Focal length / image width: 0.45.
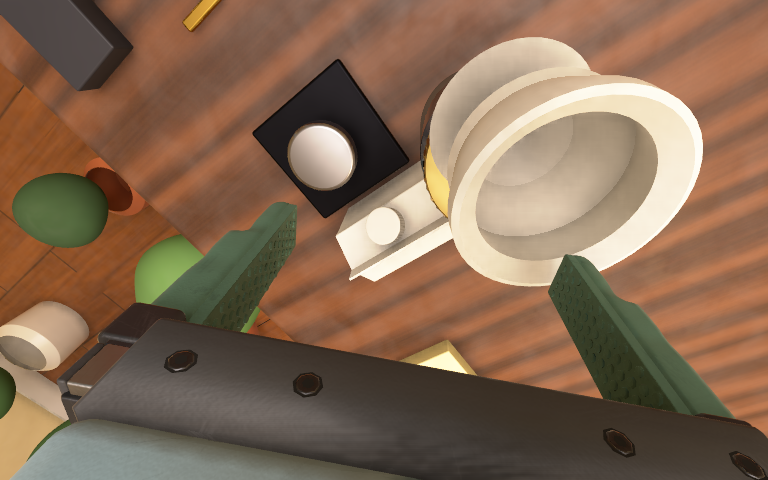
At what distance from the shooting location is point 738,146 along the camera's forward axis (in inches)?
12.46

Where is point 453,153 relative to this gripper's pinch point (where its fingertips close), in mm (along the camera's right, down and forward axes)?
(13, -42, 7)

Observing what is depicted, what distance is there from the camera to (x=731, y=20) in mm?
275

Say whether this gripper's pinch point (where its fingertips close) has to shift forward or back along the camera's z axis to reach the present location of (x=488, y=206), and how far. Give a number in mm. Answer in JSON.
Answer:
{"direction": "forward", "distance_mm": 38}

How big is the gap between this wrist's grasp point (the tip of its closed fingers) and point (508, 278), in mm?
43

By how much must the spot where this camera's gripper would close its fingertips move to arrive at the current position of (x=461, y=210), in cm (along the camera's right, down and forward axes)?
(1.2, -1.5, -1.4)

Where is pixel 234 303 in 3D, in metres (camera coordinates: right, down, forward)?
(-0.041, 0.017, 0.098)

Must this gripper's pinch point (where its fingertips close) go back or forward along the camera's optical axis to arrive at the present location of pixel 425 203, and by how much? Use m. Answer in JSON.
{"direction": "forward", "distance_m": 0.140}

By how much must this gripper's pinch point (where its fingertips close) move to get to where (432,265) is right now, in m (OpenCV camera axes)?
(0.037, 0.025, 0.252)

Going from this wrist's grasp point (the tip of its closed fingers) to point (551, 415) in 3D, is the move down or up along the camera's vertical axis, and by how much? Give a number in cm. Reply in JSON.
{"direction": "down", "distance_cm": 2.5}

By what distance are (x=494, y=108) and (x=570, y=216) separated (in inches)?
3.13

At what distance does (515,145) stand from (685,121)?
0.286ft

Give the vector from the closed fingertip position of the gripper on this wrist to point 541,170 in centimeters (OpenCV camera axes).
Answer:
(6.7, -4.1, 4.2)

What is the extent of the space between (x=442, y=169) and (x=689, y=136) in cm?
11.1

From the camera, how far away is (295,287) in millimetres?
436

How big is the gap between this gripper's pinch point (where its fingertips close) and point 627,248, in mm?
88

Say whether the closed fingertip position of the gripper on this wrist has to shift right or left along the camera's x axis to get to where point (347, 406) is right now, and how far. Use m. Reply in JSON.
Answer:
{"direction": "left", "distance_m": 0.023}

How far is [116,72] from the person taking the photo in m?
0.33

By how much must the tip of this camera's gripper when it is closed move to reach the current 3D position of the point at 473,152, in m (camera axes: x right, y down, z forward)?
(0.014, -0.035, -0.025)

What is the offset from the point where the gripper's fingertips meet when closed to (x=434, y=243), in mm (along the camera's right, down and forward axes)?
(26, -1, 163)
